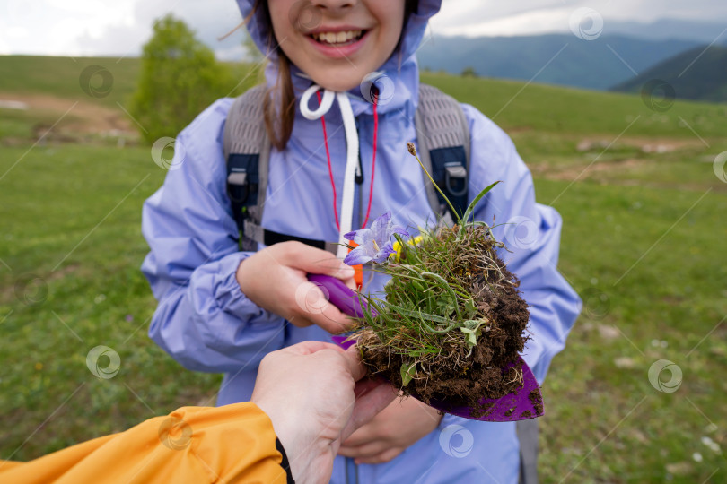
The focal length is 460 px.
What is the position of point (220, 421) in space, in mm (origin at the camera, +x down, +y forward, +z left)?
(485, 1232, 386)

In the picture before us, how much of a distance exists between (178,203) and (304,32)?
39.5 inches

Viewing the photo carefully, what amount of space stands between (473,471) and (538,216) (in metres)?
1.28

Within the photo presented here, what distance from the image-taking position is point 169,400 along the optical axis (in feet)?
15.7

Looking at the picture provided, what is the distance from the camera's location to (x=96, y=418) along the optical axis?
4.53 m

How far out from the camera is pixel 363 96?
2.21 metres

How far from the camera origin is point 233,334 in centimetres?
206

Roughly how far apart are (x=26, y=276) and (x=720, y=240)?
13.4 metres

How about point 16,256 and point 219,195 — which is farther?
point 16,256

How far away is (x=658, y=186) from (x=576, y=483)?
1497 cm

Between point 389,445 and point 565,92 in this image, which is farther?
point 565,92

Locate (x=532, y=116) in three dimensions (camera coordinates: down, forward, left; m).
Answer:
(-8.02, 29.30, -10.84)

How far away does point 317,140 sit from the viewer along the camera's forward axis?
92.0 inches

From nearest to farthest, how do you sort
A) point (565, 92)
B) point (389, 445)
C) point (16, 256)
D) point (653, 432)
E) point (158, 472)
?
point (158, 472) < point (389, 445) < point (653, 432) < point (16, 256) < point (565, 92)

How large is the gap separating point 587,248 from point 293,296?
866 cm

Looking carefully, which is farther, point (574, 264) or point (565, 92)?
point (565, 92)

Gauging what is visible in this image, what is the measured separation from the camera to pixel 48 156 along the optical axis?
58.9ft

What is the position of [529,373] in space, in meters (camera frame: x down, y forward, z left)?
(0.44, 1.53, -0.55)

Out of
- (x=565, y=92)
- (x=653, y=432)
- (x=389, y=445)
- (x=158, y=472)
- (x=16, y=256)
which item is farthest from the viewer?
(x=565, y=92)

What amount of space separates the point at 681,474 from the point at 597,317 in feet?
8.57

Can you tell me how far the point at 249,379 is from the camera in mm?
2252

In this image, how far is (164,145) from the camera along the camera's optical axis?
82.1 inches

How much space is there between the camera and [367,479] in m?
2.06
